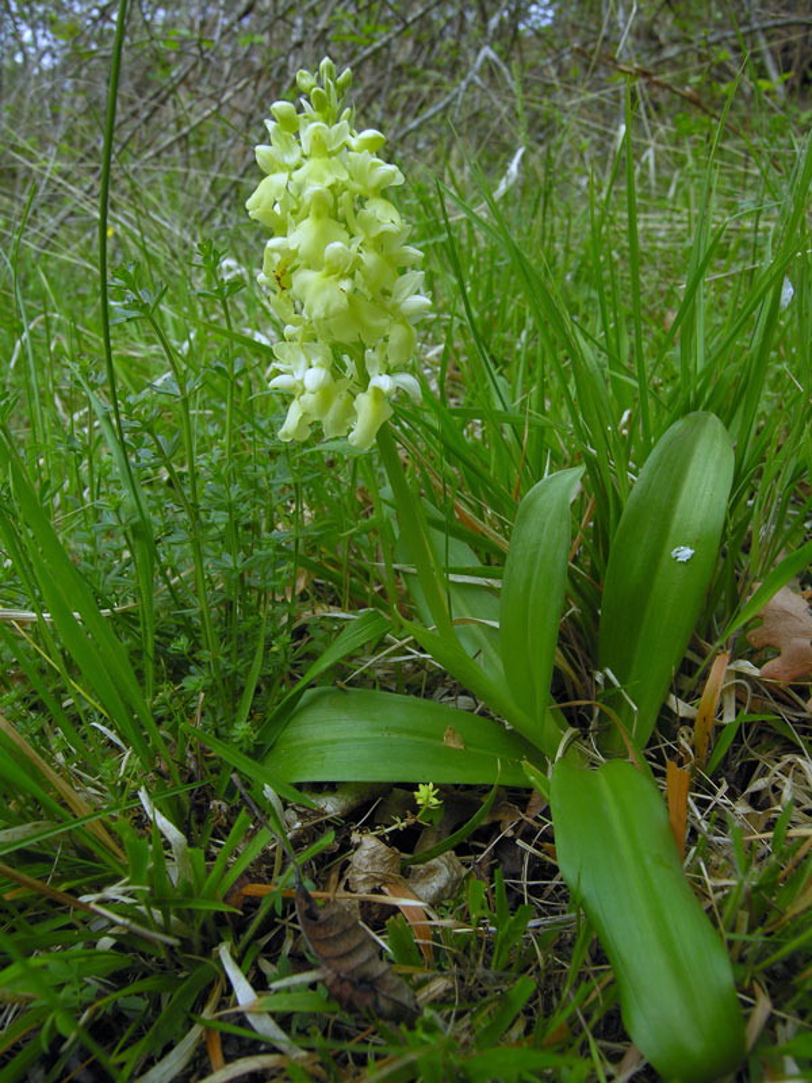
> Find the depth of the dry brown leaf at [352, 961]. (Unit: cm) No need to be exact. Just the number.
21
> In this picture, how far from the camera is the glossy green leaf at [663, 567]? (Unit: cm) No need to be exact. Just the number.
26
> camera to pixel [7, 896] distance pls
(Unit: cm) No need to be exact. Just the number.
22
> Give me the range from the camera to pixel [410, 868]. (Unit: cm) No need to be exact. Just the number.
25
> Depth-wise, which is further back, pixel [310, 192] or pixel [475, 601]?
pixel [475, 601]
> If I drew a straight line from the dry brown leaf at [352, 961] to the glossy green leaf at [663, 567], how long would it be? (Unit: cm) No need to be exact. Just the number.
12
> How much is the distance from pixel [410, 868] to pixel [475, 601]? (Unit: cm) No need to be exact. Just the number.
8
